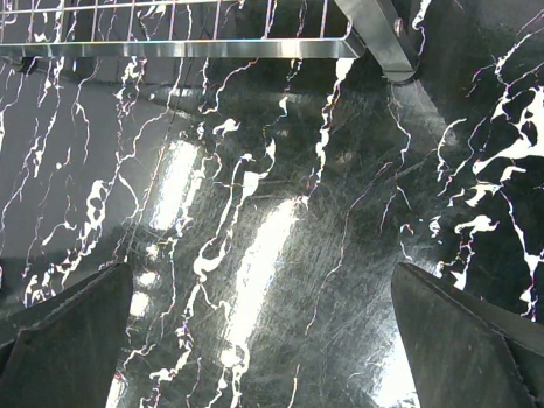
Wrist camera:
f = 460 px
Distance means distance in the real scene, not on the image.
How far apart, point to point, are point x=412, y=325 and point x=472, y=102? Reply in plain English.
Point x=412, y=325 and point x=472, y=102 are 19.4 centimeters apart.
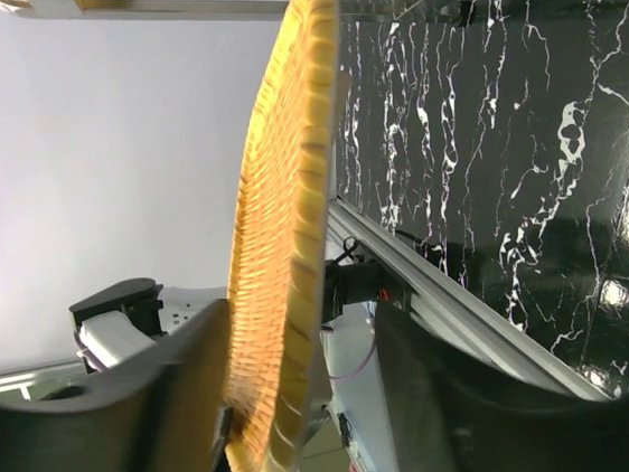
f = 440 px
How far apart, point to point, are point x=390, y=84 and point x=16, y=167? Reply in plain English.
Point x=390, y=84 and point x=16, y=167 are 67.1 centimeters apart.
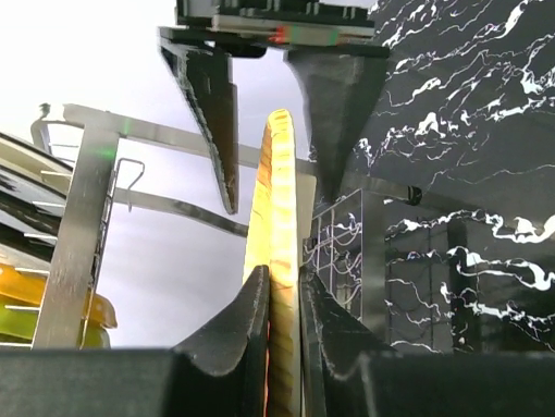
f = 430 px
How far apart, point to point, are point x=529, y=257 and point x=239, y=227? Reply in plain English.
Point x=529, y=257 and point x=239, y=227 are 43.7 centimeters apart.
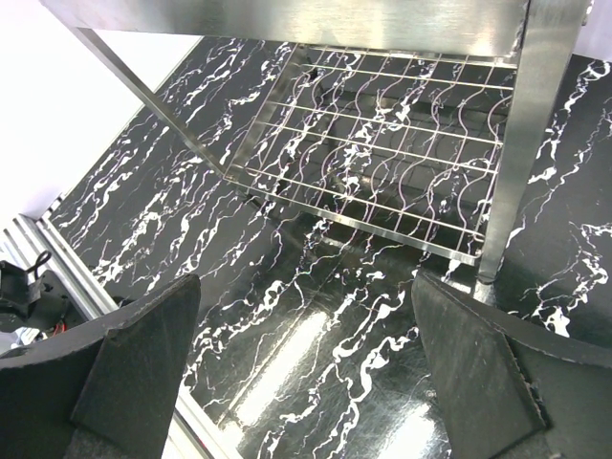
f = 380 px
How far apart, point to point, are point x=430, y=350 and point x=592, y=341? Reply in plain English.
Point x=430, y=350 and point x=592, y=341 are 37.4 centimeters apart.
